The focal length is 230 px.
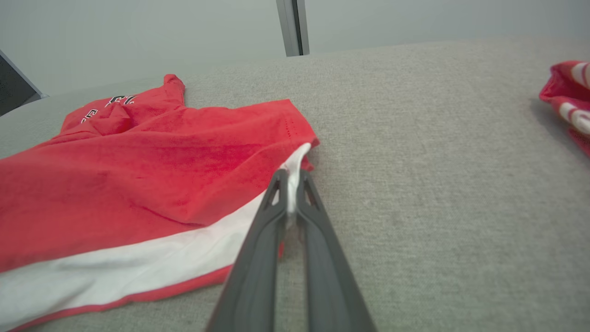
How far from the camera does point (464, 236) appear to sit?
0.113 m

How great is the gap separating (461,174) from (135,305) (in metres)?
0.201

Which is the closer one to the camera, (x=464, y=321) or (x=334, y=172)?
(x=464, y=321)

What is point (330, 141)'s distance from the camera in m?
0.172

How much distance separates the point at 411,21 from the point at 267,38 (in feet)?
1.144

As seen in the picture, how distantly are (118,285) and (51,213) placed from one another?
0.060m

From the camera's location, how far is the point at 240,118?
0.174 metres

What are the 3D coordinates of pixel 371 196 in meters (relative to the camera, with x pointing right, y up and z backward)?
(0.047, -0.018, -0.136)

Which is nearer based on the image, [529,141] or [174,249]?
[174,249]

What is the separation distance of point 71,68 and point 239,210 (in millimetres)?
1018

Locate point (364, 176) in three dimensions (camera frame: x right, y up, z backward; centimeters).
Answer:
(4.6, -0.7, -14.6)

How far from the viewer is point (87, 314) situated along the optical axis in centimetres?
12.0

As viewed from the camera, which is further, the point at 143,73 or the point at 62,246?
the point at 143,73

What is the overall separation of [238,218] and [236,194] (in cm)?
1.3

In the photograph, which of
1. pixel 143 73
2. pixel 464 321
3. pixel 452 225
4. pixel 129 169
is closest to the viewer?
pixel 464 321

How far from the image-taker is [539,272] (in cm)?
9.8

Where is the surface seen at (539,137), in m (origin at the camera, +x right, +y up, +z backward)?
(0.169, 0.019, -0.147)

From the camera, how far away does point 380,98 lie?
20.3 cm

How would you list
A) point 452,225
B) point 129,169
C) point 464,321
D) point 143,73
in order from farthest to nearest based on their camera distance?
point 143,73 → point 129,169 → point 452,225 → point 464,321

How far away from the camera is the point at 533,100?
0.571 feet

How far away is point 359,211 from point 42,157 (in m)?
0.196

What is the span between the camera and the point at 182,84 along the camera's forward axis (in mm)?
282

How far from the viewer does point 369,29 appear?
54.2 cm
